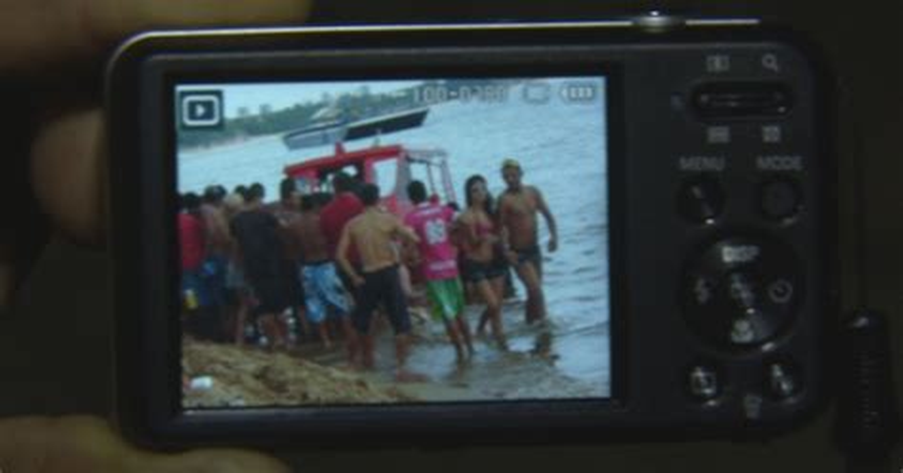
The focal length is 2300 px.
1. Depth to the digital camera, please. Round it.
0.30 m
2. What's the distance to pixel 711,399 from the camera position? Round it.
0.30 m
3. Let me know whether pixel 159,351 is farther from the camera than 0.1 m.
Yep
